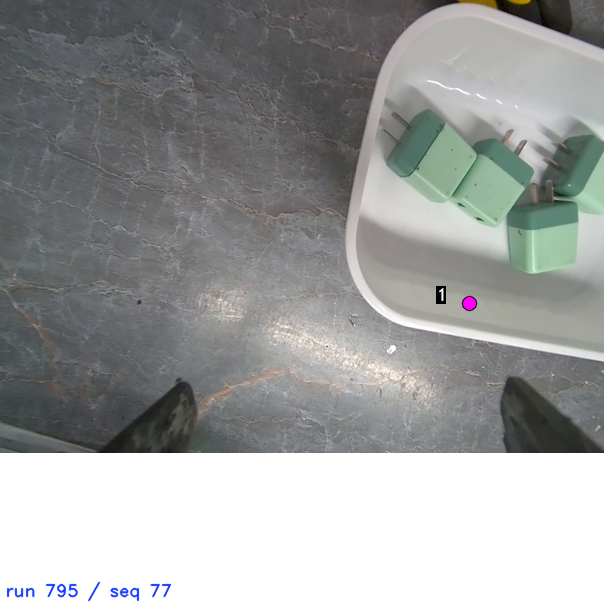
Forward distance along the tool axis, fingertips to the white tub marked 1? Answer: 11.9 centimeters
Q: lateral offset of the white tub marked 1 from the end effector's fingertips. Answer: 9.5 centimeters to the right
